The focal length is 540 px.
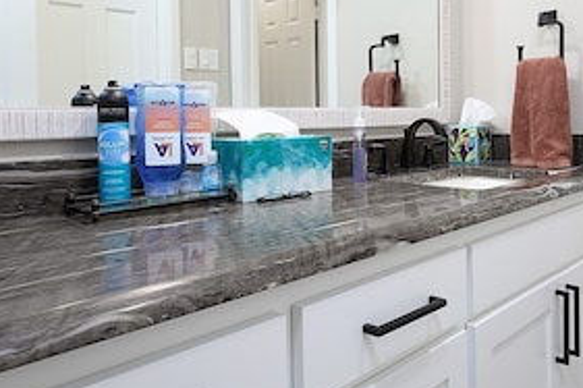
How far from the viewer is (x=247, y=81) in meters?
1.38

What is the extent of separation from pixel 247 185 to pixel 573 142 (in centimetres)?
110

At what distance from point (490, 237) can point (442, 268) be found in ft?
0.57

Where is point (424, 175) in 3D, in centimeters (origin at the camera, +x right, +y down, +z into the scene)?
(41, -6, 160)

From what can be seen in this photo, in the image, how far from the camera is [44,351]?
20.0 inches

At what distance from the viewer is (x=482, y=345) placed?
103 cm

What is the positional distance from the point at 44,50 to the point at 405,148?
106 centimetres

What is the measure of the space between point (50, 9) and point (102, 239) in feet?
1.66

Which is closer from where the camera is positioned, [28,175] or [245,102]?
[28,175]

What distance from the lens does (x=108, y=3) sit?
115 centimetres

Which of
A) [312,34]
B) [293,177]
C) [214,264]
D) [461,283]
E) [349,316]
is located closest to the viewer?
[214,264]

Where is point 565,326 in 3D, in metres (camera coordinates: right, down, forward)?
(0.65, 0.31, 1.24)

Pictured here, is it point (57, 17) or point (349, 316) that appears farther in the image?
point (57, 17)

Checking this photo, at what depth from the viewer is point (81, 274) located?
67 centimetres

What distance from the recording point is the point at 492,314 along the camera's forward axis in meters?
1.06

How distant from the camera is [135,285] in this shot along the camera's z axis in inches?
23.9

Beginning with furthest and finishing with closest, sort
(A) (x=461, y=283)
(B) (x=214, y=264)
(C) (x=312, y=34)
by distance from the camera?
(C) (x=312, y=34), (A) (x=461, y=283), (B) (x=214, y=264)

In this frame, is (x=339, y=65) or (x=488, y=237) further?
(x=339, y=65)

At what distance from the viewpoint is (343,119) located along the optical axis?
1600mm

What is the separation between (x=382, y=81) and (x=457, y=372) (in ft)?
3.33

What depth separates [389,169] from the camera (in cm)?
167

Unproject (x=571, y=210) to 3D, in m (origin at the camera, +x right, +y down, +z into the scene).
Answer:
(0.72, 0.04, 1.31)

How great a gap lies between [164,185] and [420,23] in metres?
1.13
